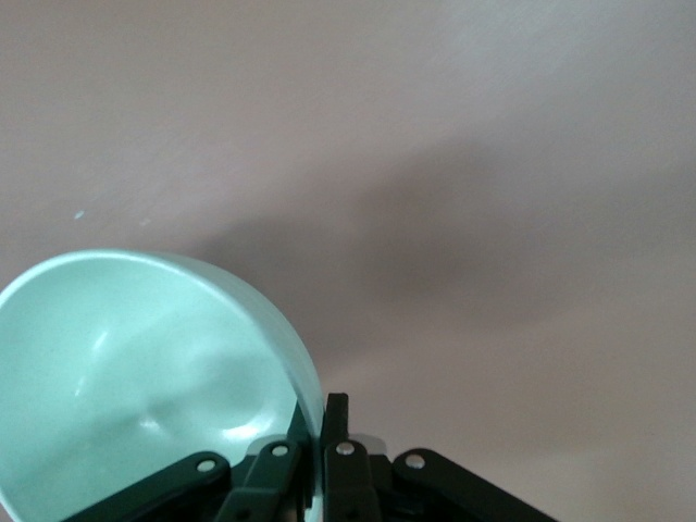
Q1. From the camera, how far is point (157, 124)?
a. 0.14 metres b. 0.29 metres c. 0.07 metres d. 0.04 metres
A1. b

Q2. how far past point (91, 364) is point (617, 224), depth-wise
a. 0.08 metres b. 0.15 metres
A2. a

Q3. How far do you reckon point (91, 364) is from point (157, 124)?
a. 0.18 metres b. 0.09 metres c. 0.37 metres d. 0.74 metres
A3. a

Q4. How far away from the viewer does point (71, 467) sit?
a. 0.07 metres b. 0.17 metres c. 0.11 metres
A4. b

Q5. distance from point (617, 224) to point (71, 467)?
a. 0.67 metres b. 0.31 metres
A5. b

